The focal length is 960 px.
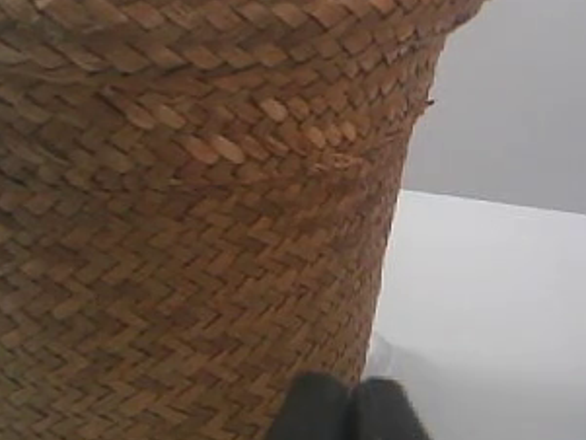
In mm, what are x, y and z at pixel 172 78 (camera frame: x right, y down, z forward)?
(-30, -35, 237)

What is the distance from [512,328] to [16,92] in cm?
38.3

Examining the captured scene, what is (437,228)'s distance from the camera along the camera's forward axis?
682mm

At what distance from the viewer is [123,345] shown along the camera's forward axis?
0.290m

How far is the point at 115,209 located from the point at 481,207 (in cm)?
50.2

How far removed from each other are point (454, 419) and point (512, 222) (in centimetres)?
26.5

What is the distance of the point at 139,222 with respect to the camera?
0.873 feet

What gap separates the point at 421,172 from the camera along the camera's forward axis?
1139 millimetres

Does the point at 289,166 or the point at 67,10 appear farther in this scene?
the point at 289,166

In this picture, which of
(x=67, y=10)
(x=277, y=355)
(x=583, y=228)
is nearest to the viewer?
(x=67, y=10)

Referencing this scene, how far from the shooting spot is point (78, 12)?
21.8 cm

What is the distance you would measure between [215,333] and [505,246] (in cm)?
40.7

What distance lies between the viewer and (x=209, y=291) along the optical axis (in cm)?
28.5

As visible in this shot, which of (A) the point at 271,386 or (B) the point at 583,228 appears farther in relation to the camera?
(B) the point at 583,228

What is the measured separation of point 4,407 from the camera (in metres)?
0.312

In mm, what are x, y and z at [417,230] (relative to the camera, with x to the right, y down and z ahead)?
(88, 8, 676)

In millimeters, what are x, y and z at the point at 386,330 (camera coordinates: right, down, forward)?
(53, 63, 545)

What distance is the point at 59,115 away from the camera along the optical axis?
0.246 metres

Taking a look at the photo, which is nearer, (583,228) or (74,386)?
(74,386)

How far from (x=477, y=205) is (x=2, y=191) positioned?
0.516m

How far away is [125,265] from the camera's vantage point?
274mm

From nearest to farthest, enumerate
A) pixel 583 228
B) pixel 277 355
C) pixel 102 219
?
pixel 102 219
pixel 277 355
pixel 583 228
